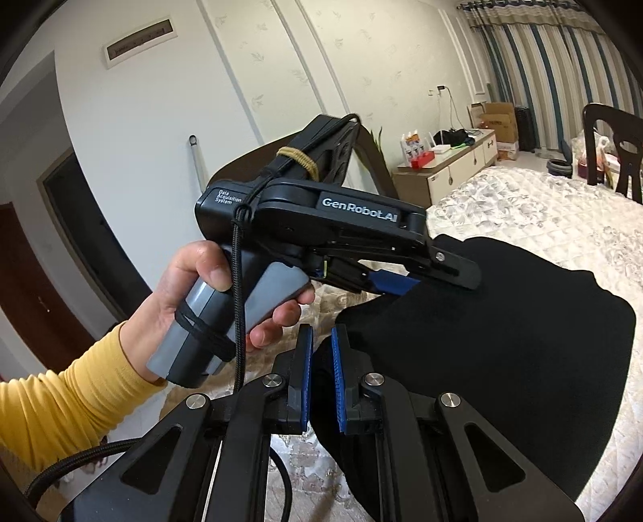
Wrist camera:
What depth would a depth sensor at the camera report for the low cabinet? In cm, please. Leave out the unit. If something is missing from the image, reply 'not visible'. 149.6
